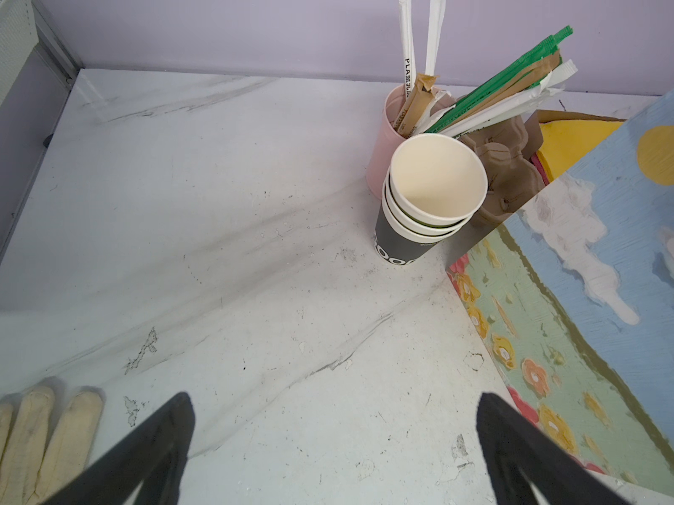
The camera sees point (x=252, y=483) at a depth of 28 centimetres.
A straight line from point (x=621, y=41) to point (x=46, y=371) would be 94 centimetres long.
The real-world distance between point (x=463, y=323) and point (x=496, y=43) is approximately 45 centimetres.
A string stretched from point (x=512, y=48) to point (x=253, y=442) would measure 67 centimetres.
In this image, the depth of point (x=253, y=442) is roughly 29 centimetres.
